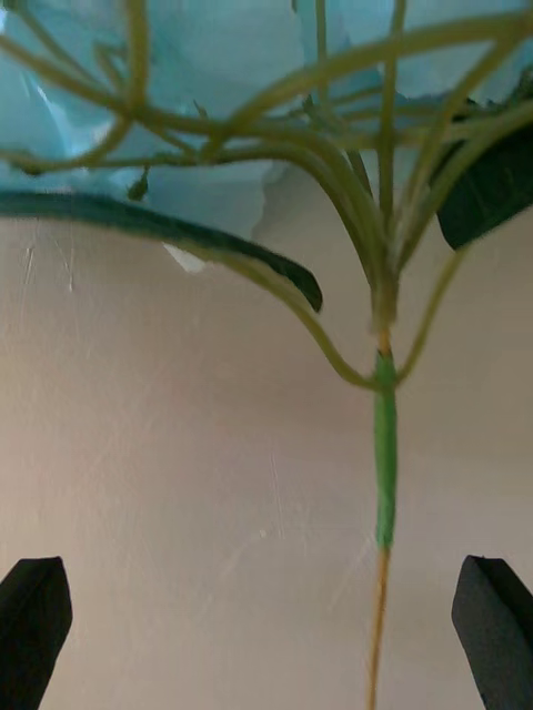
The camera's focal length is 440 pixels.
1. Let me know the depth of pixel 350,666.
[A] 80.0cm
[B] 24.6cm
[C] 13.6cm
[D] 44.3cm
C
2. What distance separates pixel 394,697 from the camera?
[A] 24.9cm
[B] 13.9cm
B
3. distance camera pixel 275,690
[A] 28.7cm
[B] 59.2cm
[C] 122.0cm
[D] 13.9cm
D
4. What is the direct line distance between pixel 275,690 and pixel 390,666?
[A] 3.8cm
[B] 5.5cm
A
